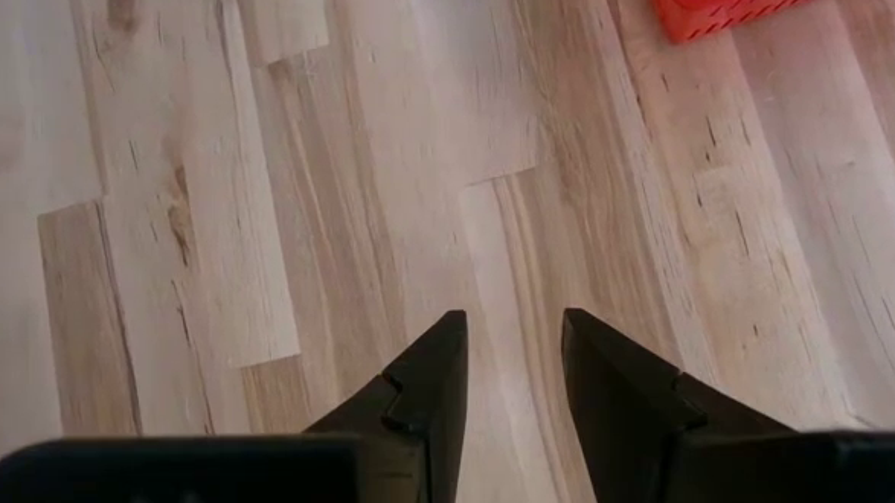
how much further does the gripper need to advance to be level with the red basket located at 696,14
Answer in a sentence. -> Measured along the approach axis, the fingertips are short of the red basket located at 696,14 by 11.0 cm.
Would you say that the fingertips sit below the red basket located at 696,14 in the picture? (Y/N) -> Y.
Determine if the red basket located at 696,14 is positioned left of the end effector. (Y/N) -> N.
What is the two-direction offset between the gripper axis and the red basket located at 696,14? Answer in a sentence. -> To line the gripper up with the red basket located at 696,14 in its own frame, it should move 7.3 cm right and 7.3 cm up.
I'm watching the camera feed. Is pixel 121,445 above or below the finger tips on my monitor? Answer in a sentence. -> In the picture, pixel 121,445 is below the finger tips.
